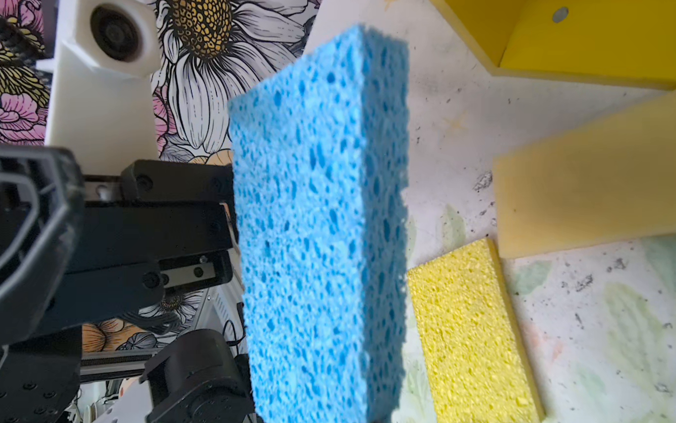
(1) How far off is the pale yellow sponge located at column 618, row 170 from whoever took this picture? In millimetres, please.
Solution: 181 millimetres
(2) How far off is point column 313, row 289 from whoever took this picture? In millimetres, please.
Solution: 92 millimetres
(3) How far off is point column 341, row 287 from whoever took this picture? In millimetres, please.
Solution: 82 millimetres
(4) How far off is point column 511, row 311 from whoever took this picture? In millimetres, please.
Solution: 218 millimetres
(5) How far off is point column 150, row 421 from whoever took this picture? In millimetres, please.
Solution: 276 millimetres
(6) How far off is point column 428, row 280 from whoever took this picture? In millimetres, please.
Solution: 265 millimetres
